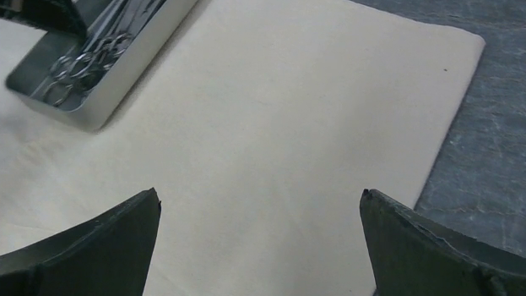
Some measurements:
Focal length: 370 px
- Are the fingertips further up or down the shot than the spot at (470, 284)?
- Up.
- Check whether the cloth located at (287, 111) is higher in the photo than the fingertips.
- Yes.
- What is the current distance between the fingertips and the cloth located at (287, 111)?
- Around 15.6 centimeters.
